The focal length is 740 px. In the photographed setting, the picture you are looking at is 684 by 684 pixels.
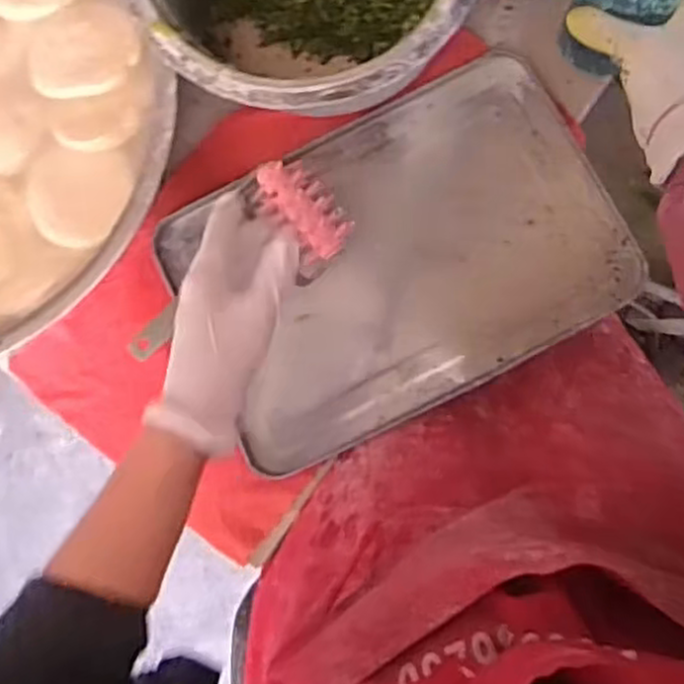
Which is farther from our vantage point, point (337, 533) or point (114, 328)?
point (114, 328)

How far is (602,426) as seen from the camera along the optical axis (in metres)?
0.569

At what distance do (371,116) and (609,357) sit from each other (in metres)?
0.286

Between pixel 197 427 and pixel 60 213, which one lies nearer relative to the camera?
pixel 197 427

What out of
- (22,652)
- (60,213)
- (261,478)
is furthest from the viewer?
(261,478)

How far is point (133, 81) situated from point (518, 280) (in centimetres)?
32.9

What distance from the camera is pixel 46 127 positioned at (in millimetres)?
563

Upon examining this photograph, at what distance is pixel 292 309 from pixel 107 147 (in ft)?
0.618

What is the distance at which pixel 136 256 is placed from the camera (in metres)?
0.629

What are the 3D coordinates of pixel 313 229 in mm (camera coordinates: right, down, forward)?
(-21, -88, 569)

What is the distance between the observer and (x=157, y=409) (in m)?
0.432

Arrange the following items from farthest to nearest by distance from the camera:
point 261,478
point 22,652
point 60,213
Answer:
point 261,478 → point 60,213 → point 22,652

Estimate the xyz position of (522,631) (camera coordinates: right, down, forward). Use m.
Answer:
(0.109, 0.170, 0.453)

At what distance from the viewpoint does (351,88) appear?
47.5 centimetres

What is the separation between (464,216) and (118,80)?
0.284 metres

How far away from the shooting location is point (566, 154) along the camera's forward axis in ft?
1.845

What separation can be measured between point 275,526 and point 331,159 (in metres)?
0.298

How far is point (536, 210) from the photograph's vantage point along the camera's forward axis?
1.868ft

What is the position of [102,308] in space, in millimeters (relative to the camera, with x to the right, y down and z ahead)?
(-196, -29, 631)

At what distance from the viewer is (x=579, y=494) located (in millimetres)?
546

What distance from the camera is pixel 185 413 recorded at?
0.433 metres

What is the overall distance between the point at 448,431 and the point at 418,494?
0.054 m

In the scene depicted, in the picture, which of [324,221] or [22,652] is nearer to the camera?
[22,652]
